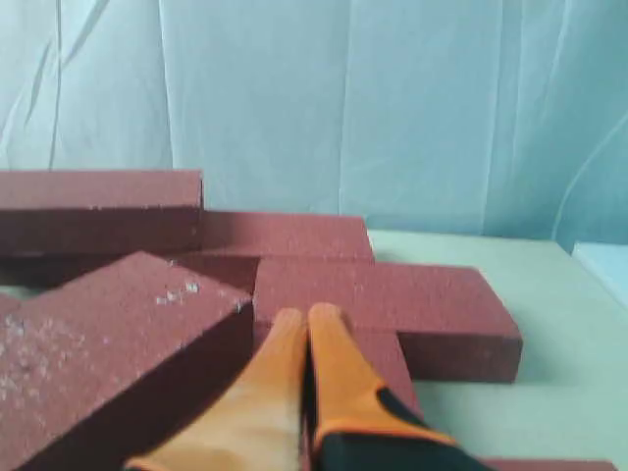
Looking at this photo, is the flat brick at pixel [392, 304] or point [163, 45] farther from where the picture was taken? Tell me briefly.

point [163, 45]

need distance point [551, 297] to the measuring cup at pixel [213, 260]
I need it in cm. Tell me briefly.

The camera can't see the measuring cup from here.

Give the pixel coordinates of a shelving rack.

I don't see any shelving rack in this image.

